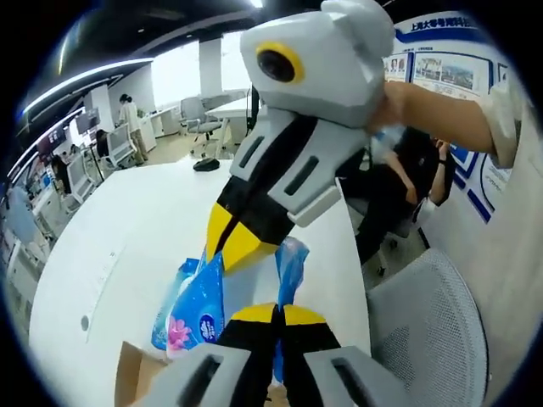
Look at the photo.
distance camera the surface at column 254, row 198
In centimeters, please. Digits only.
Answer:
10.5
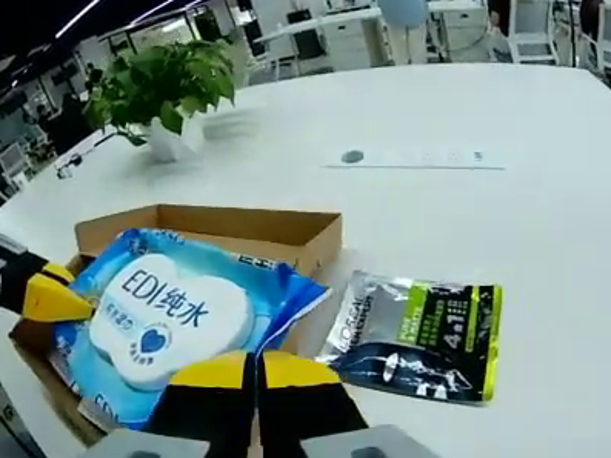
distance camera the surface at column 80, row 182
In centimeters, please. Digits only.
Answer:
86.5
